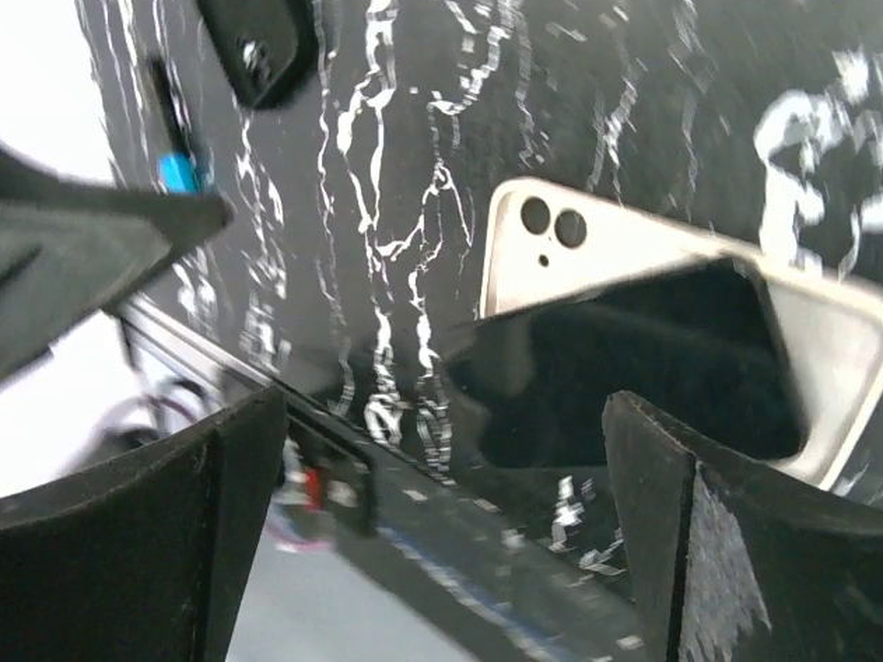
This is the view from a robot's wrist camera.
Camera view: the phone at (668,336) left or right of the gripper? Answer: right
Is the phone at (668,336) beyond where the jaws end up after a 81 mm advance along their pointing direction? Answer: no
